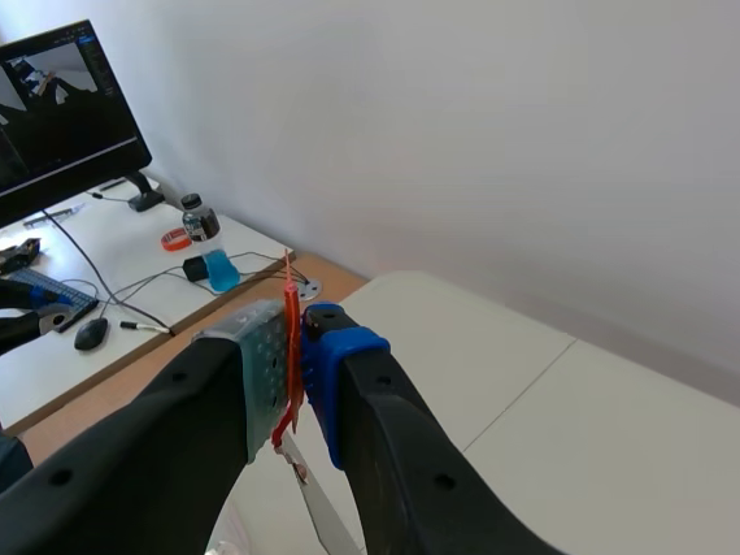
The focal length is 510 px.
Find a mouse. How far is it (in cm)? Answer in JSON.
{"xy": [92, 332], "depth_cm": 110.8}
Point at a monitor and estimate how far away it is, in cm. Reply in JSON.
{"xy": [29, 120], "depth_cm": 123.7}
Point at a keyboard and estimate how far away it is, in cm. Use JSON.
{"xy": [83, 302], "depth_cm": 122.5}
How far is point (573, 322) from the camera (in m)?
0.73
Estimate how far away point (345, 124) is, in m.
0.87
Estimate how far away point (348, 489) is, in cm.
46.4
